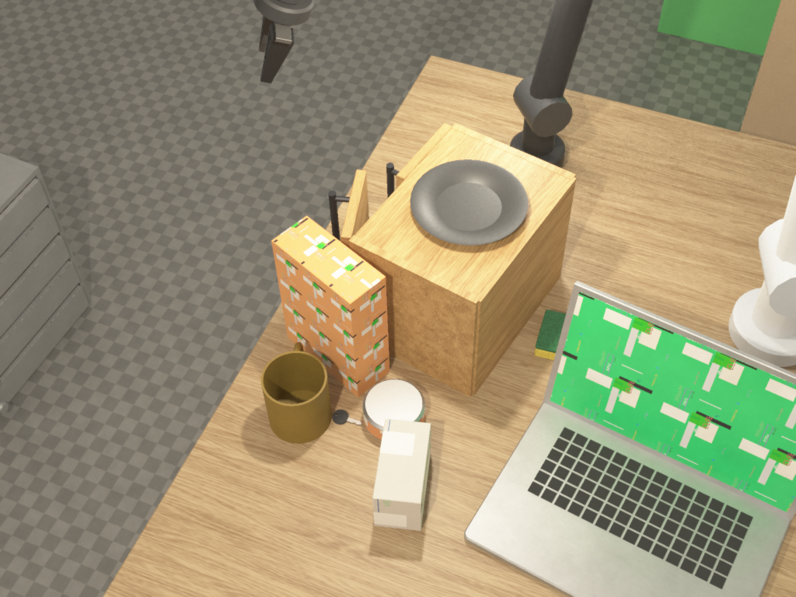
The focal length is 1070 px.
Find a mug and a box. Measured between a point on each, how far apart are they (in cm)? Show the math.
Mug: pixel (295, 387), depth ≈ 148.6 cm
Box: pixel (402, 475), depth ≈ 132.6 cm
Offset in the image plane ≈ 17.7 cm
Depth offset = 148.6 - 132.6 = 16.0 cm
Straight-line distance = sqrt(offset in the image plane^2 + depth offset^2) = sqrt(17.7^2 + 16.0^2) = 23.9 cm
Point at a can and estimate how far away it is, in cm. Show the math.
Pixel: (392, 404)
Opposite edges: (363, 417), (421, 394)
Apparent size = sqrt((421 - 363)^2 + (417 - 394)^2) = 62 px
Actual size ≈ 8.6 cm
Depth = focal length * actual size / apparent size = 1070 * 8.6 / 62 = 148.4 cm
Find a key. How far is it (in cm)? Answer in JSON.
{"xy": [343, 418], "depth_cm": 146.3}
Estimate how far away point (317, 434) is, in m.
1.441
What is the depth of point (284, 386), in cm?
147.4
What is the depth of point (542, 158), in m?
1.724
